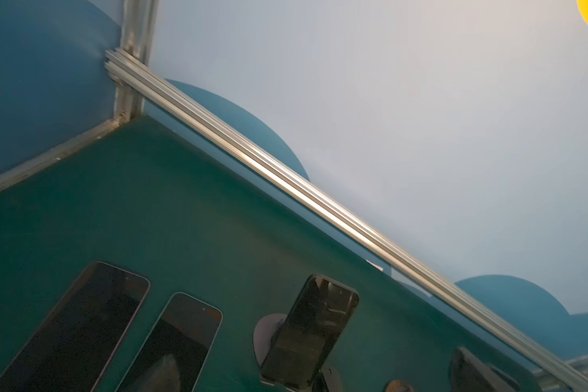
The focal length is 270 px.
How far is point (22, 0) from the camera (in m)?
0.283
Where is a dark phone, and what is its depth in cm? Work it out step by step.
Pixel: (324, 306)
Opposite edges: (279, 383), (338, 282)
Span in pixels = √((338 - 279)² + (383 - 282)²) = 117 px
Physical span ≈ 14.3 cm
Distance from the camera = focal length × physical span / span in pixels = 270 × 14.3 / 117 = 33.0 cm
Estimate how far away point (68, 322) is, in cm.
27.9
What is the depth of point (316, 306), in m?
0.317
